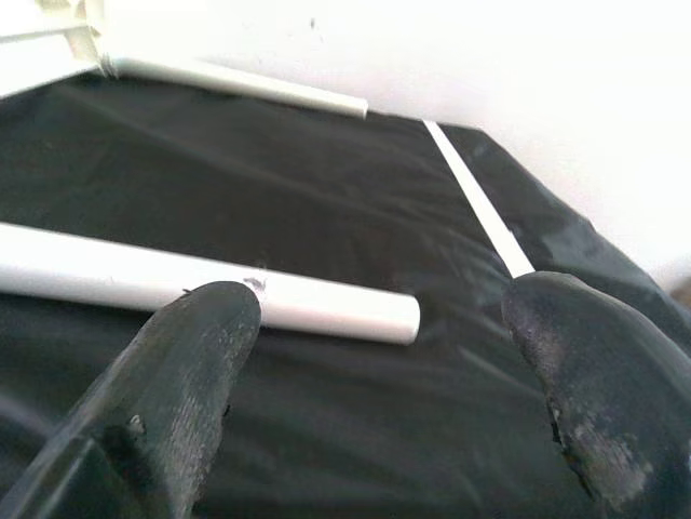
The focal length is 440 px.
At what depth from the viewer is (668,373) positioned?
0.204 ft

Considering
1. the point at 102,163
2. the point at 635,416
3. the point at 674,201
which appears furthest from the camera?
the point at 674,201

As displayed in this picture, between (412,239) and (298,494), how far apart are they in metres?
0.22

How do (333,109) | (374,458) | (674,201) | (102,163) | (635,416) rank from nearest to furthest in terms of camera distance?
1. (635,416)
2. (374,458)
3. (102,163)
4. (333,109)
5. (674,201)

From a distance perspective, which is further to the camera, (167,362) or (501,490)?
(501,490)

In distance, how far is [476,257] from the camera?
34.2cm

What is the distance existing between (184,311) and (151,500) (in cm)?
3.0

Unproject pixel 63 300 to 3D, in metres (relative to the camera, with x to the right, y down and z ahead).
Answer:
(-0.134, 0.022, 0.206)

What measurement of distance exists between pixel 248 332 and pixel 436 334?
0.634 feet

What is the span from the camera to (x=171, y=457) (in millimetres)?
62

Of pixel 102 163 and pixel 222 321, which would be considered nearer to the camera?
pixel 222 321

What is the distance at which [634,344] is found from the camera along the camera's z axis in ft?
0.22

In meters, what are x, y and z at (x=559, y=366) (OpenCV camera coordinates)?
(0.038, 0.020, 0.078)

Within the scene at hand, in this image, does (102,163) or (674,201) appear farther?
(674,201)

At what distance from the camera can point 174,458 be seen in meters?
0.06

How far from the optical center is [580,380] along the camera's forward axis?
72 millimetres

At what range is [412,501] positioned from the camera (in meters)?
0.19

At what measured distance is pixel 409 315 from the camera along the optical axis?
0.24 meters

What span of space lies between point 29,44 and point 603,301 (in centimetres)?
56.6

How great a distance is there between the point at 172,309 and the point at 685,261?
1075mm

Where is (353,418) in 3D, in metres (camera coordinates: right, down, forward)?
(0.004, 0.081, 0.214)

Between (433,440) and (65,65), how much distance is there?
0.56 meters

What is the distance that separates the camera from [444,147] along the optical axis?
590 millimetres
